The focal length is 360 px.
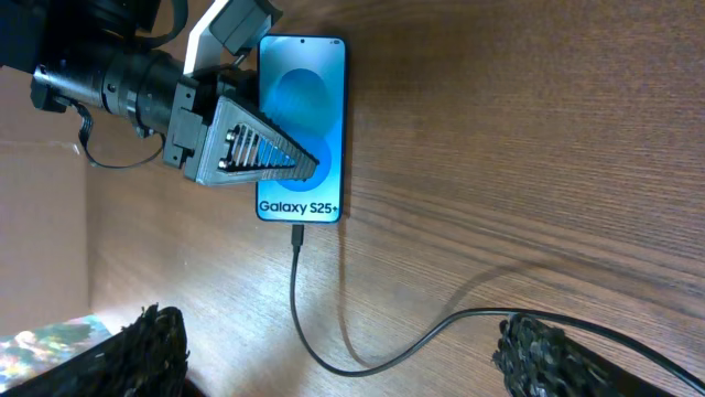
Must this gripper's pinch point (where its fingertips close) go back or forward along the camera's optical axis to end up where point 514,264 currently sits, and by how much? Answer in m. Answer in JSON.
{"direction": "forward", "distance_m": 0.134}

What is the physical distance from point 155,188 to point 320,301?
376mm

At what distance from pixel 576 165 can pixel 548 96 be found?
0.146 ft

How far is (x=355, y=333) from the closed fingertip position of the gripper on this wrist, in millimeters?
239

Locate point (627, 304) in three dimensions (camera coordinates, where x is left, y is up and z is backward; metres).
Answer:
(-0.152, -0.059, -0.193)

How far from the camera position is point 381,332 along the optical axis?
0.30m

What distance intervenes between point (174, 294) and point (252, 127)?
0.42 meters

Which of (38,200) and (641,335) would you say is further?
(38,200)

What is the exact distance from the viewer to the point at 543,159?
8.50 inches

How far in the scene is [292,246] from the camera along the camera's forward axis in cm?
36.5

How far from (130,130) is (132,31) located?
42.5 centimetres

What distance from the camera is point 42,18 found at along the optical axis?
0.695ft

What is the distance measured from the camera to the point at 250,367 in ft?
1.39

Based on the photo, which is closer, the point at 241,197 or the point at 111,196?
the point at 241,197

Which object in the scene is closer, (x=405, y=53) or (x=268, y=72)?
(x=405, y=53)

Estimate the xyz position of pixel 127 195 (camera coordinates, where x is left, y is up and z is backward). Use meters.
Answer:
(0.403, 0.003, -0.644)

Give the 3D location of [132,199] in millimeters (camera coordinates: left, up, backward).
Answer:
(384, -3, -630)

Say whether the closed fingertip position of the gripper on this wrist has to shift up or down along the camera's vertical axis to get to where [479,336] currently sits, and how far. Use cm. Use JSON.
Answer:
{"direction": "down", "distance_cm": 6.2}

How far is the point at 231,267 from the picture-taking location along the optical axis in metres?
0.44

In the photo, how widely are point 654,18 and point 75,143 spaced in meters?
0.97

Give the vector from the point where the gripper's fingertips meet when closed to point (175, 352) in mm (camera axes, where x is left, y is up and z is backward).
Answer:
(43, -4, 6)

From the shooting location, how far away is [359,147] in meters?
0.30

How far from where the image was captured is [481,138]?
0.24 metres

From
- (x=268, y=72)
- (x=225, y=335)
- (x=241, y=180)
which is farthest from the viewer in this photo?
(x=225, y=335)

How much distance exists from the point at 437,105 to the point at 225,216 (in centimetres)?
29.9

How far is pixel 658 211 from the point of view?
18.3 centimetres

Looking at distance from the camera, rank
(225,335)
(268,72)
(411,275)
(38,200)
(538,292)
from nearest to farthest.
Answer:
(538,292)
(411,275)
(268,72)
(225,335)
(38,200)
